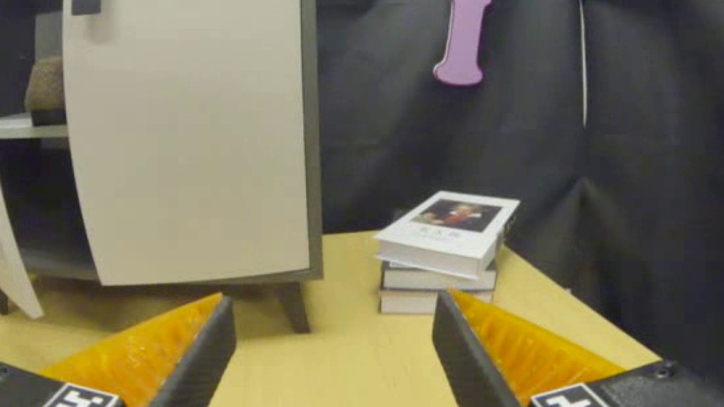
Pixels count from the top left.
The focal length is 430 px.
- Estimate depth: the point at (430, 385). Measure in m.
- 0.599 m
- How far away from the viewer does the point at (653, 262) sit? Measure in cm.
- 105.8 cm
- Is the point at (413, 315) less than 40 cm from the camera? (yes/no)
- no
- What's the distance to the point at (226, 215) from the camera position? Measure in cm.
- 53.9 cm
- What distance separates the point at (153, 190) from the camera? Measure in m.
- 0.483 m
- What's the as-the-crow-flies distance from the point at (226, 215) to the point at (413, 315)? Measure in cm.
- 45.8 cm
